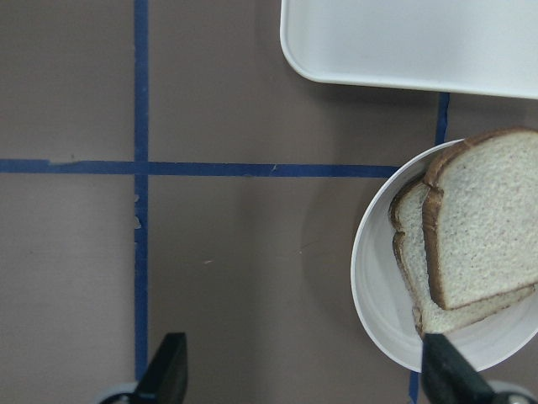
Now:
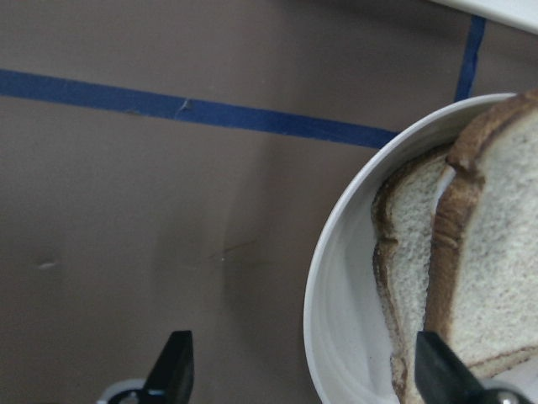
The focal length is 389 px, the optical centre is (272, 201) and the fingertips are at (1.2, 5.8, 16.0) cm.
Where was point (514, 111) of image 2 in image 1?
[454, 152]
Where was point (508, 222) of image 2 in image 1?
[464, 213]
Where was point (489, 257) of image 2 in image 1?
[457, 235]
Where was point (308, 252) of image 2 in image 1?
[350, 245]
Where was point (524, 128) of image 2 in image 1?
[461, 161]
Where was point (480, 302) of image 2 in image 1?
[459, 264]
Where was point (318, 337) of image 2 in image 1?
[362, 297]
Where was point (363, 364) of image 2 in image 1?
[394, 314]
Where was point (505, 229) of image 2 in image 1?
[463, 217]
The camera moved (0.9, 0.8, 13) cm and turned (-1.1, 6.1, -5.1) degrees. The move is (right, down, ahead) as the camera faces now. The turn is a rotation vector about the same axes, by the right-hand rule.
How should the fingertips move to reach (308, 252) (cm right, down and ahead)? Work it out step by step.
Match in image 1: (350, 245)
Lens distortion: small, but the parallax is too slight for a reliable depth
Estimated depth ≈ 19.5 cm
Right of the camera = (x − centre x) × depth / focal length = (308 − 272) × 19.5 / 389 = 1.8 cm
Down from the camera = (y − centre y) × depth / focal length = (252 − 201) × 19.5 / 389 = 2.6 cm
From the fingertips = (right, down, depth) − fingertips = (1.8, 2.6, 19.5) − (1.2, 5.8, 16.0) = (0.6, -3.2, 3.5) cm
Between the fingers? no
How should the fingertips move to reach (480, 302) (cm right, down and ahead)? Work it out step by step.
Match in image 1: (459, 264)
Lens distortion: small
With the camera's turn undone = (459, 264) rotated by (1.1, -6.1, 5.1) degrees = (404, 268)
Parallax in x = 404 − 480 = -76 px
Pixels from centre = 404 − 272 = 132 px
Depth = (focal length × move right − pixels from centre × move ahead) / parallax = (389 × 0.9 − 132 × 13) / (-76) = (350.1 − 1716) / (-76) = -1365.9 / (-76) = 18.0 cm
Right of the camera = (x − centre x) × depth / focal length = (480 − 272) × 18.0 / 389 = 9.6 cm
Down from the camera = (y − centre y) × depth / focal length = (302 − 201) × 18.0 / 389 = 4.7 cm
From the fingertips = (right, down, depth) − fingertips = (9.6, 4.7, 18.0) − (1.2, 5.8, 16.0) = (8.4, -1.1, 2.0) cm
Between the fingers? no
